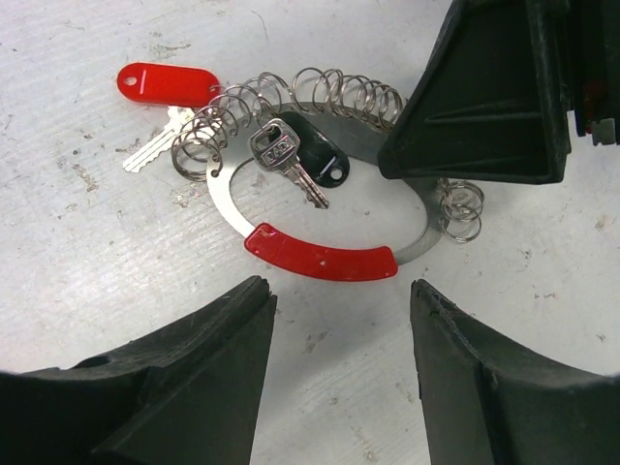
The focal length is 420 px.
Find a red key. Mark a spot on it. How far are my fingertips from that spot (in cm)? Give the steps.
Where the fingertips would meet: at (338, 285), depth: about 14.9 cm
Red key: at (154, 82), depth: about 20.7 cm
Ahead = object depth - fingertip depth = 20.7 - 14.9 = 5.8 cm
Right of the fingertips: about -9.4 cm
Down from the fingertips: about -9.4 cm
Distance = sqrt(ahead^2 + right^2 + down^2) = sqrt(5.8^2 + (-9.4)^2 + (-9.4)^2) = 14.5 cm
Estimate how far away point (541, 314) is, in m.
0.25
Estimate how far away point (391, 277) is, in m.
0.23
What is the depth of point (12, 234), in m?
0.20
